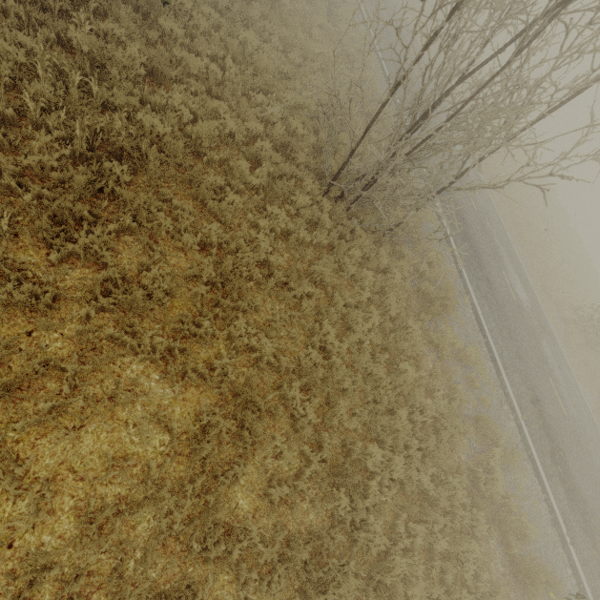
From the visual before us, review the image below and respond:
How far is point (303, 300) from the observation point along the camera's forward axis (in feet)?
22.8

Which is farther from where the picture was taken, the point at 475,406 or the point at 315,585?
the point at 475,406

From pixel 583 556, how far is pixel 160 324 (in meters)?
13.7

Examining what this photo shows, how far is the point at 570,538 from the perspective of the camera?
30.2ft

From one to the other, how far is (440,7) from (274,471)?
8.05 meters

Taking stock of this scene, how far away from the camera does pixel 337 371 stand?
20.9 feet

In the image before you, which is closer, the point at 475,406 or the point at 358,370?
the point at 358,370

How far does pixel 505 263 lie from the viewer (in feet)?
49.1

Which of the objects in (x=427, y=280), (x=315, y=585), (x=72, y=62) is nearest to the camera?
(x=315, y=585)

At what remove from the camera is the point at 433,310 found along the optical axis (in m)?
9.40

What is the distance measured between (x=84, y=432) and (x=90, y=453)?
29cm

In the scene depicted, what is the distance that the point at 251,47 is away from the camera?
976cm

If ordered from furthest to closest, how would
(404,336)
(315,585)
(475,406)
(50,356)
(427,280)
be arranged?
(427,280), (475,406), (404,336), (315,585), (50,356)

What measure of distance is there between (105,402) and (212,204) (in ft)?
14.0

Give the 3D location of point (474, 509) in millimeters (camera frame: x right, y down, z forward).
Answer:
(4140, 4971, 7216)

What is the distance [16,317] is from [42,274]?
0.73 m

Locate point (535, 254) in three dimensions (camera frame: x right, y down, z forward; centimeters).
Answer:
(1509, -293, 1945)

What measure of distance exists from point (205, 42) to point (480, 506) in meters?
14.6

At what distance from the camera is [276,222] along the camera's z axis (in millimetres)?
7282

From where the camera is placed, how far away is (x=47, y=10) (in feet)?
20.6

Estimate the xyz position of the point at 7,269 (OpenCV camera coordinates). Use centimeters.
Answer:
(-402, -42, 421)

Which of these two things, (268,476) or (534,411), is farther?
(534,411)

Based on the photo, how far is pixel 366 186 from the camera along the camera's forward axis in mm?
8891
